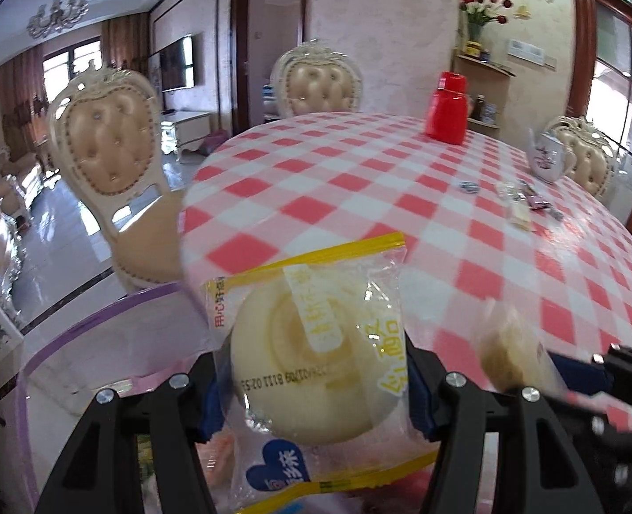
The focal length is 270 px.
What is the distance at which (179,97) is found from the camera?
2966 mm

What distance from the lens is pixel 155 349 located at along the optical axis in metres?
0.269

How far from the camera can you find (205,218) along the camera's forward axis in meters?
0.319

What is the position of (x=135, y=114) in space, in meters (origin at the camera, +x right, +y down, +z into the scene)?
(-0.686, -0.543, 0.760)

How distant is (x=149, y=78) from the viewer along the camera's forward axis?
3.291 metres

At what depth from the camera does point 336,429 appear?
71mm

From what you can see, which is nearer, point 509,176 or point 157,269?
point 509,176

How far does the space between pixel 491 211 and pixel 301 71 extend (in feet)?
4.000

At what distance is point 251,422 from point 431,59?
164.2cm

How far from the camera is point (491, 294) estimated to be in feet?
0.776

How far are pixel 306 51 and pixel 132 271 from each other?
1.312 meters

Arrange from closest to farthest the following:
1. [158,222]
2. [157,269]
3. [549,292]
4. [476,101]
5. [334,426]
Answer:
[334,426], [549,292], [157,269], [158,222], [476,101]

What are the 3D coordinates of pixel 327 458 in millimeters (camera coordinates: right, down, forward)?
(4, 67, 73)

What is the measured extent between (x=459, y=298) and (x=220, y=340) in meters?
0.223

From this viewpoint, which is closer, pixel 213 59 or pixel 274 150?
pixel 274 150

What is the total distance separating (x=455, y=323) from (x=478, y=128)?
5.240 ft

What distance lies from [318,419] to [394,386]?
26 millimetres

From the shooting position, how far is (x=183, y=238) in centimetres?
28.7

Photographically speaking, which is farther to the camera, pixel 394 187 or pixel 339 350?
pixel 394 187

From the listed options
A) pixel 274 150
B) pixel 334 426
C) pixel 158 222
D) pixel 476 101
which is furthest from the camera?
pixel 476 101

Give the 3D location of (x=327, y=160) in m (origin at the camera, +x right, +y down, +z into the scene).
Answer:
(0.021, -0.182, 0.493)

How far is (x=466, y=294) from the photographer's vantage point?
0.237 m

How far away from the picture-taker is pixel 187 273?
0.804ft
